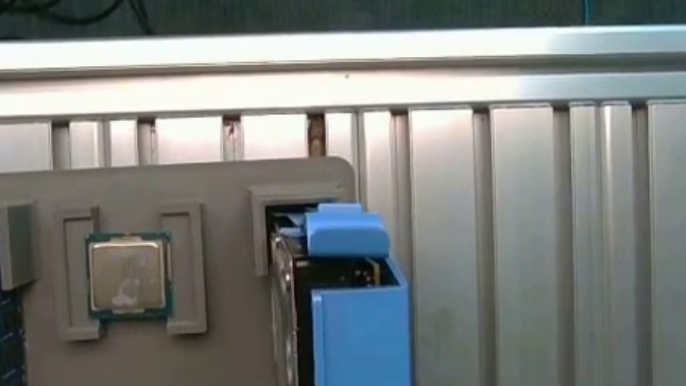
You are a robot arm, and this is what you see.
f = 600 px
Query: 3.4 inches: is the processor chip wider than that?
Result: No
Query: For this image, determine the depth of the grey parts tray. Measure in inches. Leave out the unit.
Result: 10.8
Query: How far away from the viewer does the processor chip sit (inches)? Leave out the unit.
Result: 10.2
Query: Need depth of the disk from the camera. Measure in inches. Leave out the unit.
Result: 5.0
